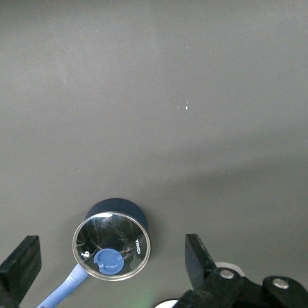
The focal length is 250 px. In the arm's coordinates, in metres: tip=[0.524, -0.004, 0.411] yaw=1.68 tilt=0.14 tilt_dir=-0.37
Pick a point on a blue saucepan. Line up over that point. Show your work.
Blue saucepan: at (111, 247)
Where the gripper would land: (135, 145)
Error right in the image ≈ -0.053 m
Error up in the image ≈ -0.204 m
Image right, in the arm's axes = (cos(yaw), sin(yaw)) = (cos(1.68), sin(1.68)) = (-0.109, 0.994)
Image up, in the arm's axes = (-sin(yaw), cos(yaw)) = (-0.994, -0.109)
Move = error right · image right + error up · image up = -0.053 · (-0.109, 0.994) + (-0.204) · (-0.994, -0.109) = (0.209, -0.030) m
New position = tip + move = (0.524, -0.004) + (0.209, -0.030) = (0.733, -0.034) m
Distance to move = √(0.209² + (-0.030)²) = 0.211 m
Lined up before moving (within 0.02 m)? 0.211 ≥ 0.02, so no
